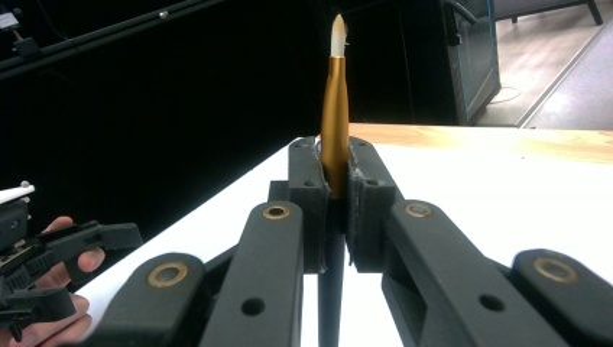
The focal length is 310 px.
**Question:** How far back from the lens is the spot at pixel <547, 151>? Report lengths in cm. Number only.
**Answer:** 36.7

**Question:** How far back from the lens is the spot at pixel <389, 143>? Report lengths in cm. Number only.
**Answer:** 51.2

**Question:** Find the paintbrush and give the pixel.
**Answer:** <334, 109>

